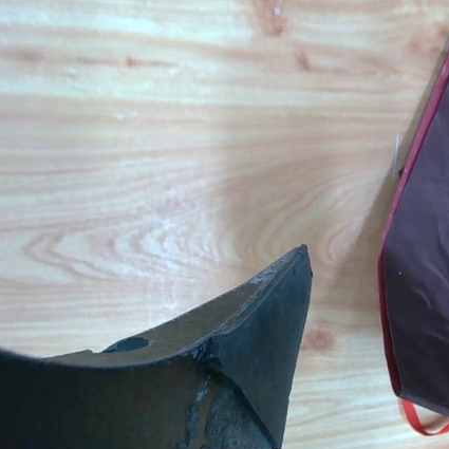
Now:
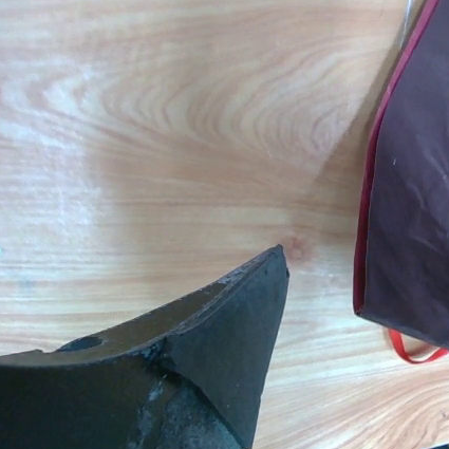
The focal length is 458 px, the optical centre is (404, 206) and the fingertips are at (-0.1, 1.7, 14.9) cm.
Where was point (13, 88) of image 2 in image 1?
[122, 240]
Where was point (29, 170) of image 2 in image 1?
[130, 295]
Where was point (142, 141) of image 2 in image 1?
[203, 267]
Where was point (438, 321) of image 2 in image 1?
out of view
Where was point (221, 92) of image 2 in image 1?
[257, 227]
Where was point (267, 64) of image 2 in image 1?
[290, 202]
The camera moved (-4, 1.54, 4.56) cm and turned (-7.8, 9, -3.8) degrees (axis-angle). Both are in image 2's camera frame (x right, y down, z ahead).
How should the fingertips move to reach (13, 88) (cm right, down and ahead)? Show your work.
In image 1: (122, 240)
Lens distortion: small
Without the rotation = (122, 240) rotated by (7.8, -9, 3.8) degrees = (11, 154)
Disparity in y = 154 - 88 = 66 px
Pixels from centre = 154 - 206 = -52 px
Depth = (focal length · move down - pixels from centre · move ahead) / disparity = (458 · 1.54 - (-52) · 4.56) / 66 = (705.32 - (-237.12)) / 66 = 942.44 / 66 = 14.3 cm
Right of the camera ≈ -12.4 cm
Down from the camera ≈ -3.7 cm
From the fingertips = (right, down, depth) - fingertips = (-12.4, -3.7, 14.3) - (-0.1, 1.7, 14.9) = (-12.3, -5.4, -0.6) cm
Between the fingers? no
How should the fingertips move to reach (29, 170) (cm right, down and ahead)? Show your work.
In image 1: (130, 295)
Lens distortion: small
Without the rotation = (130, 295) rotated by (7.8, -9, 3.8) degrees = (23, 216)
Disparity in y = 216 - 170 = 46 px
Pixels from centre = 216 - 206 = 10 px
Depth = (focal length · move down - pixels from centre · move ahead) / disparity = (458 · 1.54 - 10 · 4.56) / 46 = (705.32 - 45.6) / 46 = 659.72 / 46 = 14.3 cm
Right of the camera ≈ -11.9 cm
Down from the camera ≈ -1.1 cm
From the fingertips = (right, down, depth) - fingertips = (-11.9, -1.1, 14.3) - (-0.1, 1.7, 14.9) = (-11.8, -2.8, -0.6) cm
Between the fingers? no
